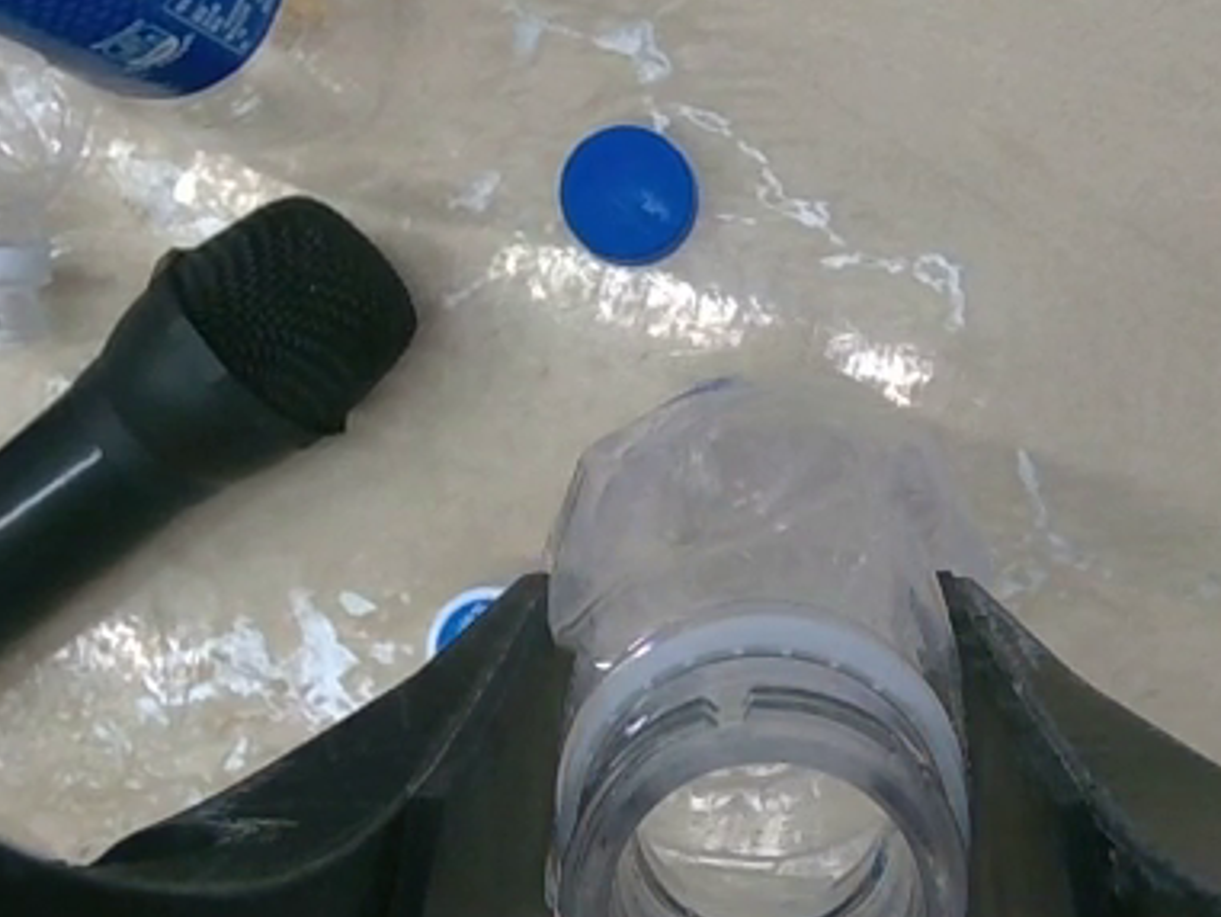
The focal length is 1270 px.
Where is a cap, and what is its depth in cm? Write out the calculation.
Pixel: (626, 190)
Edges: (629, 126), (629, 264)
Apparent size = 264 - 126 = 138 px
Physical size ≈ 3.0 cm
Depth = focal length * physical size / apparent size = 1270 * 3.0 / 138 = 27.6 cm
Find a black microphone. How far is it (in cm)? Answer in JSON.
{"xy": [264, 335], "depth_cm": 24.4}
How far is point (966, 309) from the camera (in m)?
0.288
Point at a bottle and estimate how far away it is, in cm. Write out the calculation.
Pixel: (713, 723)
Edges: (569, 729), (959, 748)
Apparent size = sqrt((959 - 569)^2 + (748 - 729)^2) = 390 px
Physical size ≈ 3.7 cm
Depth = focal length * physical size / apparent size = 1270 * 3.7 / 390 = 12.0 cm
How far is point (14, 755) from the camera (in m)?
0.294
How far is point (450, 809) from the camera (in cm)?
8.4
